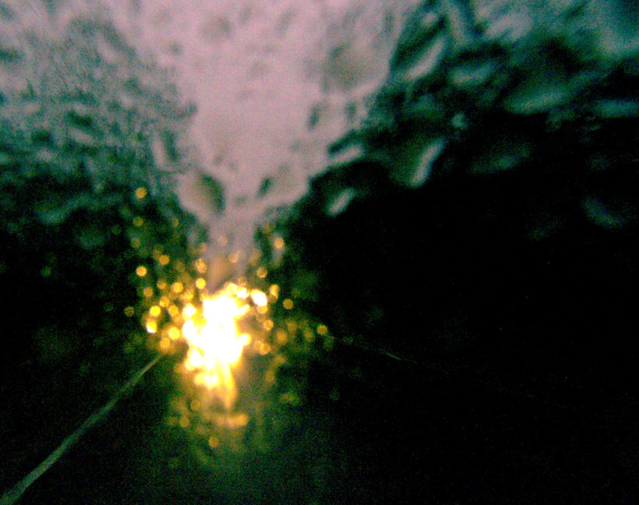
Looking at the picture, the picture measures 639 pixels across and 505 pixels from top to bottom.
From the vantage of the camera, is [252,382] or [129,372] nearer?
[252,382]

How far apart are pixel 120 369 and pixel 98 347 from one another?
798cm

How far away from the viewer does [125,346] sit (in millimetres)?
17731

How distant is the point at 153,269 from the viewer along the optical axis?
52.9m

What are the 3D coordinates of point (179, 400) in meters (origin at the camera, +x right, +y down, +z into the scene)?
(-2.31, 2.49, 7.37)

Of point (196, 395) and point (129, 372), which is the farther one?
point (129, 372)

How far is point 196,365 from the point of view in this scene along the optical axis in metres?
11.5

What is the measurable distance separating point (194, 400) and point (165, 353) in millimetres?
7528

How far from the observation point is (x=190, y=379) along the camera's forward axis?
9406 mm

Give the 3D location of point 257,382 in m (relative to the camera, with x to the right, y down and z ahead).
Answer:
(-1.19, 2.61, 9.17)

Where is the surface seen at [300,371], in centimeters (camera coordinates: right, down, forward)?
(-38, 271, 1059)

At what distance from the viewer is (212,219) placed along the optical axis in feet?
234

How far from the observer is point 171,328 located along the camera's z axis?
1125 inches

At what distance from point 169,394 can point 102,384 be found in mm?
2261

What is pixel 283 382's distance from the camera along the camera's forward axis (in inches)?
359

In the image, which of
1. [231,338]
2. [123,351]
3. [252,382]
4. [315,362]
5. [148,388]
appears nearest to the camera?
[148,388]

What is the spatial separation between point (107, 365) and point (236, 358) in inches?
147

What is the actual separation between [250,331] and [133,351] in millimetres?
8731

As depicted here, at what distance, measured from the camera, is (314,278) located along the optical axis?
63991mm

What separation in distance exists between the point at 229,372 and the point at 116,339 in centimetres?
1317

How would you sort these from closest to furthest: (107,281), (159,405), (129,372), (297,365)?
1. (159,405)
2. (129,372)
3. (297,365)
4. (107,281)

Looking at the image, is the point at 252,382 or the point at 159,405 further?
the point at 252,382

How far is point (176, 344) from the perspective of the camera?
681 inches
